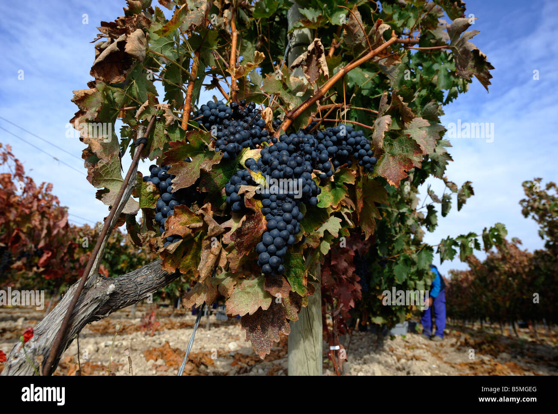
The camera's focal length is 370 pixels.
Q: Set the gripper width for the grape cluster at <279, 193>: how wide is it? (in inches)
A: 4.5 in
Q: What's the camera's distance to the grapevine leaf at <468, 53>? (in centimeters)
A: 57.7 cm
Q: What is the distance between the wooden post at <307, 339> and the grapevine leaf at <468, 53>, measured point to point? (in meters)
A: 0.530 m
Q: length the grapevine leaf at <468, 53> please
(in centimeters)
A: 12.1 cm
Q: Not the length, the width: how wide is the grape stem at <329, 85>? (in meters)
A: 0.010 m
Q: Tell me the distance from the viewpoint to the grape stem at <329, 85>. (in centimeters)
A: 55.7 cm
